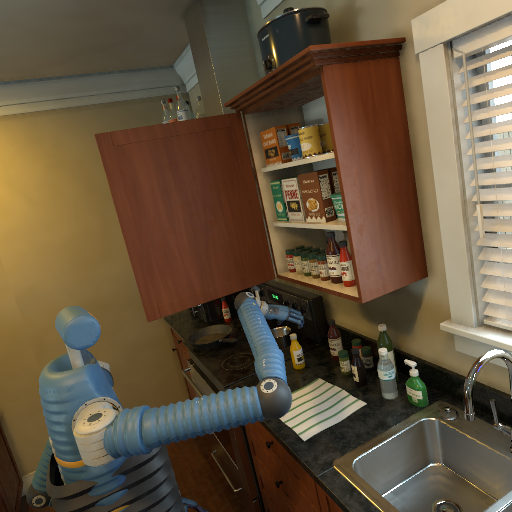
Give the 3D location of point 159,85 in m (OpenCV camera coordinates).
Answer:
(-0.718, -1.269, 3.035)

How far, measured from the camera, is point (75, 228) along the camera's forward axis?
2905 millimetres

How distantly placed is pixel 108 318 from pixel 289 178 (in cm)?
201.9

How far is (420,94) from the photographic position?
1.303m

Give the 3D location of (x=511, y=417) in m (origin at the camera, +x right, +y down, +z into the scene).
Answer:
(0.821, 0.519, 1.309)

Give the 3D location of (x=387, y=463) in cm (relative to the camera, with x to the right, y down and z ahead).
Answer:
(44.3, 69.9, 137.3)

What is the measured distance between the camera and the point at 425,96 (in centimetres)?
126.8

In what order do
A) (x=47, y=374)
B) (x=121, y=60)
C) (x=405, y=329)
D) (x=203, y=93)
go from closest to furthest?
(x=47, y=374), (x=405, y=329), (x=203, y=93), (x=121, y=60)

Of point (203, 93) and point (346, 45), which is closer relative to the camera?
point (346, 45)

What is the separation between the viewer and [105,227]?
9.810ft

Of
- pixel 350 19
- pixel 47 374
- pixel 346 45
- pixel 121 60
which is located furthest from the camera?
pixel 121 60

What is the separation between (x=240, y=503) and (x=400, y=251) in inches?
74.38

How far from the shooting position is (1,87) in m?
2.567

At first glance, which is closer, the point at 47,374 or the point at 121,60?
the point at 47,374

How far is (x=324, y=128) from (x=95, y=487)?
1.452m

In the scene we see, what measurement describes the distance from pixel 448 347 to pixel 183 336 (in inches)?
68.14

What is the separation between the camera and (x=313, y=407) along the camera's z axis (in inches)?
64.58

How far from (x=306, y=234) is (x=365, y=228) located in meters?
0.612

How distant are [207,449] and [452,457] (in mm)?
2019

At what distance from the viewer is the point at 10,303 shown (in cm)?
277.7

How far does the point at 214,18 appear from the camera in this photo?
201.6 cm

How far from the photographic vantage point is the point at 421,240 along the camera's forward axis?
1452 mm

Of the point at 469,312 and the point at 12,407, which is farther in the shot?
the point at 12,407
